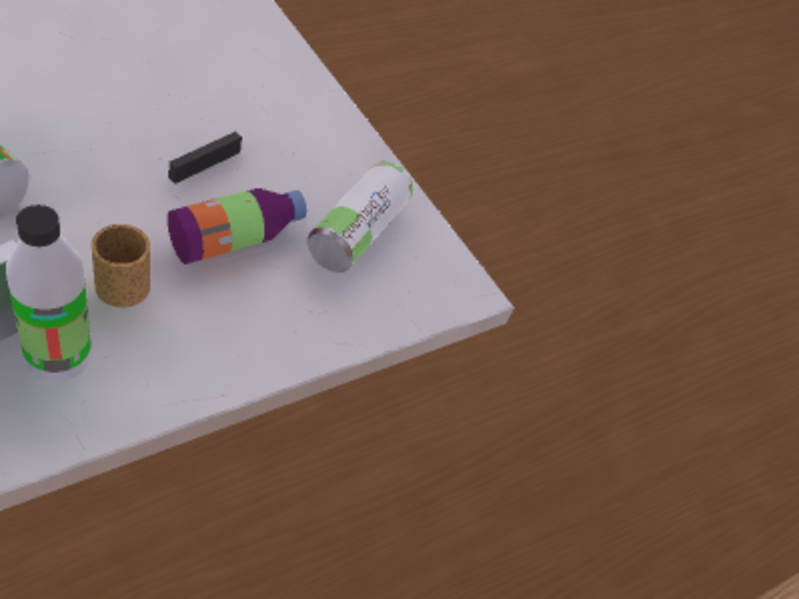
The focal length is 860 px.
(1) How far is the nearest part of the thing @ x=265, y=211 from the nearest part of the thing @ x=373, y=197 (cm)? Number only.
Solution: 1.8
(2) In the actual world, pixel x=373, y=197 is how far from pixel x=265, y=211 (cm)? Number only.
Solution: 11.3
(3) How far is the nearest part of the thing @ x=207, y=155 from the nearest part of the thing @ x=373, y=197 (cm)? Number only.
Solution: 13.7
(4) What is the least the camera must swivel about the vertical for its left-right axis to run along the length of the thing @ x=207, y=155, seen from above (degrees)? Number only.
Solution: 46
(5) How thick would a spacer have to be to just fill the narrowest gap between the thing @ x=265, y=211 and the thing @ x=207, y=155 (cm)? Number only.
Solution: 6.7
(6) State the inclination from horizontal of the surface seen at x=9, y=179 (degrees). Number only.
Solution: 90
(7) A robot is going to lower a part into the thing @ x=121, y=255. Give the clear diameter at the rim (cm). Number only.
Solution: 4.5
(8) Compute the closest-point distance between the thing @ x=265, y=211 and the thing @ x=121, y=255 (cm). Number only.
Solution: 3.7
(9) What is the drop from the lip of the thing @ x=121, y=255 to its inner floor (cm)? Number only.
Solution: 5.2
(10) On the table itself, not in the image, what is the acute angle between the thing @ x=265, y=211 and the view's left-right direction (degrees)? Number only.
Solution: 32
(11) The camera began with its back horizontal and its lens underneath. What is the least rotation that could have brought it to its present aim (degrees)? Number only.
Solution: 42
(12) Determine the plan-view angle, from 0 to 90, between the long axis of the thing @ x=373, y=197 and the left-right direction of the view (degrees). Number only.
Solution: 61
